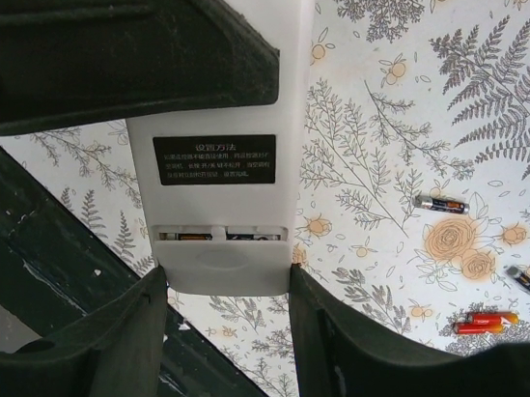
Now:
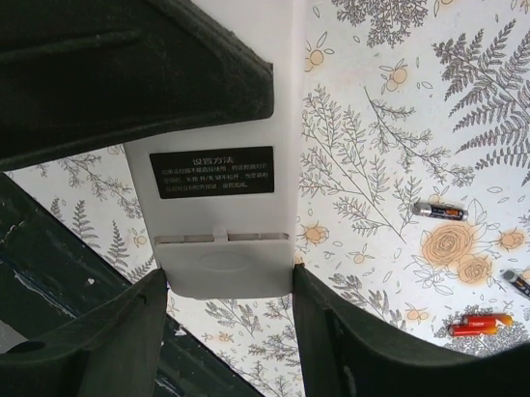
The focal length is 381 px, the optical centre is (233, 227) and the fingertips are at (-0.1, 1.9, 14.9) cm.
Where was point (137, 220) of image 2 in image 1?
[141, 210]
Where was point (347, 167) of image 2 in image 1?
[348, 159]
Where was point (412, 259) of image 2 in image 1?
[415, 253]
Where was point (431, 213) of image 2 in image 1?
[432, 206]
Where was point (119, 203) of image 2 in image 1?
[127, 193]
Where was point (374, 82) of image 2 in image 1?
[373, 76]
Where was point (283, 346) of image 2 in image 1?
[286, 342]
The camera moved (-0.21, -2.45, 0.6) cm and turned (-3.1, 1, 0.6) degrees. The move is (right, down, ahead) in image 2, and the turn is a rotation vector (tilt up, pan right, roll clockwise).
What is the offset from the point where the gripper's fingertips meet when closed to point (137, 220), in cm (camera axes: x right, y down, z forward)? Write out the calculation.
Match in image 1: (141, 210)
Lens distortion: small
With the camera's turn undone = (141, 210) rotated by (3.1, -1, -0.6) degrees = (133, 190)
Parallax in y = 190 − 220 = -30 px
Pixels from centre = 190 − 227 = -37 px
Depth = (focal length × move down − pixels from centre × move ahead) / parallax = (381 × (-2.45) − (-37) × 0.6) / (-30) = (-933.45 − (-22.2)) / (-30) = -911.25 / (-30) = 30.4 cm
Right of the camera = (x − centre x) × depth / focal length = (137 − 233) × 30.4 / 381 = -7.7 cm
Down from the camera = (y − centre y) × depth / focal length = (220 − 227) × 30.4 / 381 = -0.6 cm
Offset = (right, down, depth) − fingertips = (-7.7, -0.6, 30.4) − (-0.1, 1.9, 14.9) = (-7.6, -2.5, 15.5) cm
Between the fingers? no
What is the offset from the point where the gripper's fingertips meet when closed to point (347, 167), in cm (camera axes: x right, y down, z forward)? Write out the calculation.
Match in image 1: (348, 159)
Lens distortion: small
With the camera's turn undone = (348, 159) rotated by (3.1, -1, -0.6) degrees = (341, 137)
Parallax in y = 137 − 167 = -30 px
Pixels from centre = 137 − 227 = -90 px
Depth = (focal length × move down − pixels from centre × move ahead) / parallax = (381 × (-2.45) − (-90) × 0.6) / (-30) = (-933.45 − (-54)) / (-30) = -879.45 / (-30) = 29.3 cm
Right of the camera = (x − centre x) × depth / focal length = (347 − 233) × 29.3 / 381 = 8.8 cm
Down from the camera = (y − centre y) × depth / focal length = (167 − 227) × 29.3 / 381 = -4.6 cm
Offset = (right, down, depth) − fingertips = (8.8, -4.6, 29.3) − (-0.1, 1.9, 14.9) = (8.9, -6.5, 14.4) cm
Between the fingers? no
